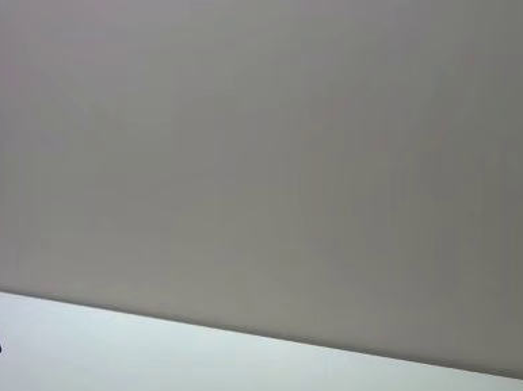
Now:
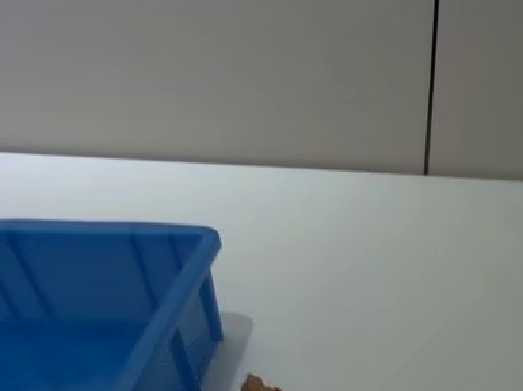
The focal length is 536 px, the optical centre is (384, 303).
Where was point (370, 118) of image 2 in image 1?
[518, 330]
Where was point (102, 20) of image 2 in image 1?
[300, 235]
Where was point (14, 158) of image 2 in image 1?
[204, 331]
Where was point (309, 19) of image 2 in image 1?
[474, 247]
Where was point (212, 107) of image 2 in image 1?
[376, 307]
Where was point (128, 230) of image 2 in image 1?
out of view
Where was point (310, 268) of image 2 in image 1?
out of view
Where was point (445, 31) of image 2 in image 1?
out of view
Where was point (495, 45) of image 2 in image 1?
out of view
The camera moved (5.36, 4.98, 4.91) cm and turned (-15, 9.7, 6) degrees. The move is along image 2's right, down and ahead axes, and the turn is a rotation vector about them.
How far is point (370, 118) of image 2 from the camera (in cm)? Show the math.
Match in image 1: (518, 330)
Lens distortion: small
With the camera's turn undone = (518, 330) rotated by (15, -9.7, -6) degrees = (421, 180)
Parallax in y = 180 - 118 = 62 px
Pixels from centre = 180 - 303 = -123 px
Depth = (focal length * move down - pixels from centre * move ahead) / parallax = (536 * 4.98 - (-123) * 4.91) / 62 = (2669.28 - (-603.93)) / 62 = 3273.21 / 62 = 52.8 cm
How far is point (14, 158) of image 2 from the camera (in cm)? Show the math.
Match in image 1: (204, 331)
Lens distortion: too large to triangulate
Estimated depth ~ 55.4 cm
